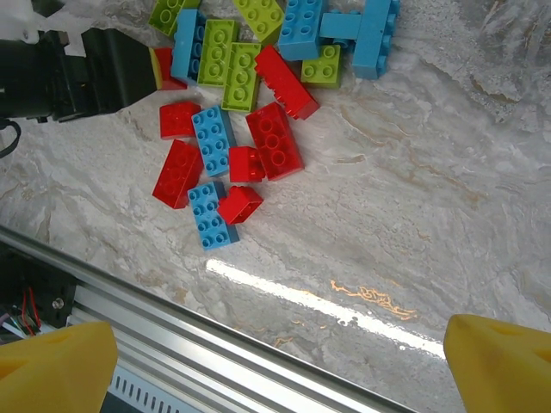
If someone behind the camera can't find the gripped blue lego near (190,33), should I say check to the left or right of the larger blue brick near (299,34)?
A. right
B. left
B

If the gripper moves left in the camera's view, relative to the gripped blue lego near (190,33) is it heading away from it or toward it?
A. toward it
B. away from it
A

